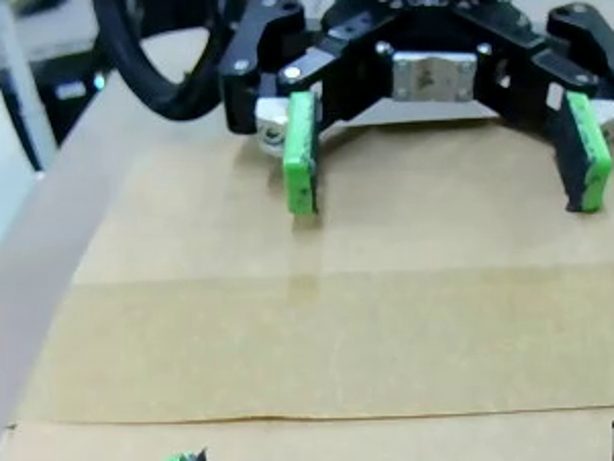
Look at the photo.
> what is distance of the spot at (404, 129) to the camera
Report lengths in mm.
276
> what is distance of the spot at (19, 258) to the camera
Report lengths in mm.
441
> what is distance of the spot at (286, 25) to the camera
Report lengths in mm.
270
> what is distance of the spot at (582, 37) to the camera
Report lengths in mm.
258
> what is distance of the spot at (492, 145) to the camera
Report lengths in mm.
259
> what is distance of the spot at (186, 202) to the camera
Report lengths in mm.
256
